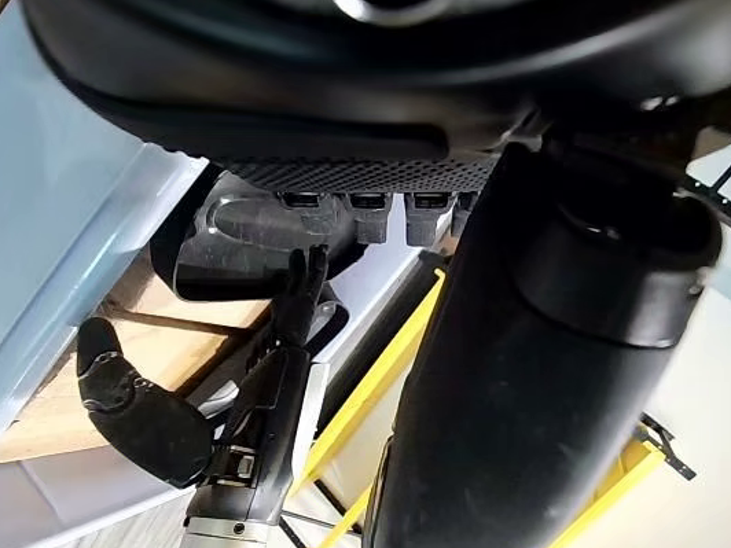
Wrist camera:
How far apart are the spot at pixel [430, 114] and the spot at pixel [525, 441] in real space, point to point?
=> 6.0 cm
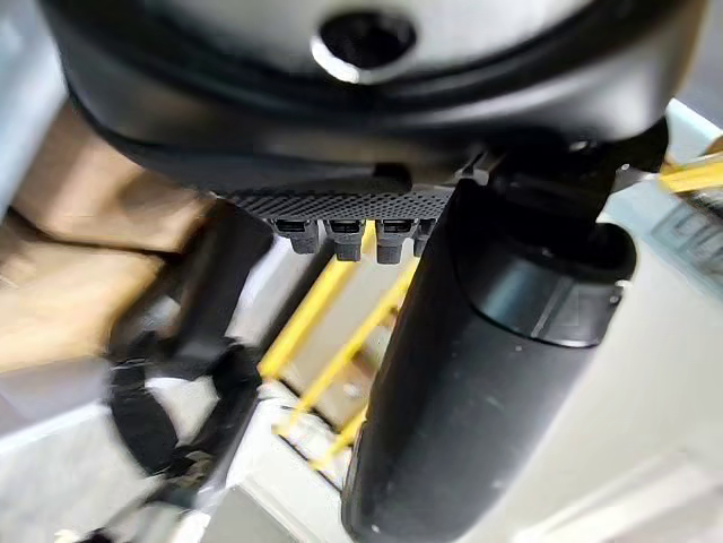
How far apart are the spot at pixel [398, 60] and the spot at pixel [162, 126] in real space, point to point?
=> 4.2 cm
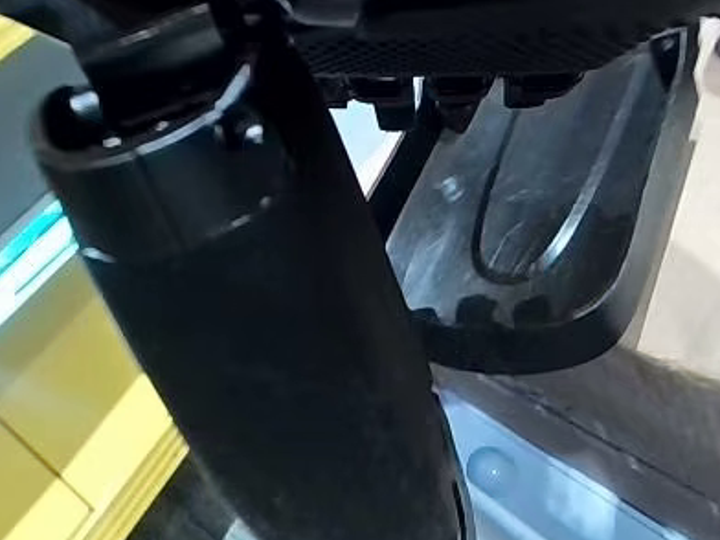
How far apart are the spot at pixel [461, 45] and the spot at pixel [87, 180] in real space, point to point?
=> 4.3 cm
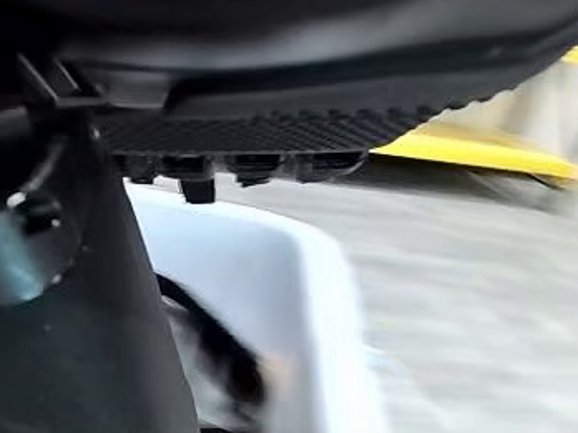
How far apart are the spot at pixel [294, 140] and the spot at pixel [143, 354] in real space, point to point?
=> 3.7 cm
